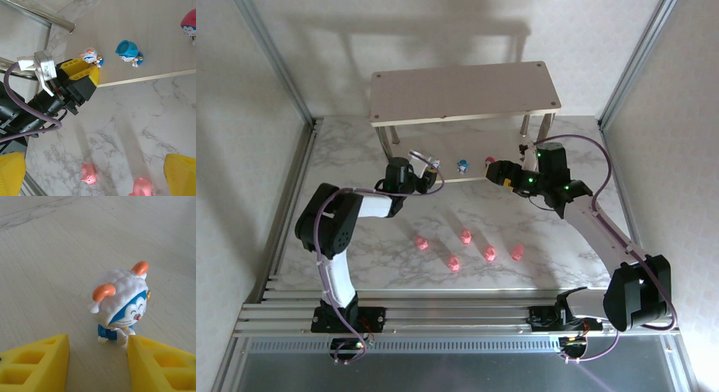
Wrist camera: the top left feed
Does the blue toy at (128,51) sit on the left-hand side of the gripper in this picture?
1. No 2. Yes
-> 1
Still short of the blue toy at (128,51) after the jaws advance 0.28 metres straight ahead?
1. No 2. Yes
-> 1
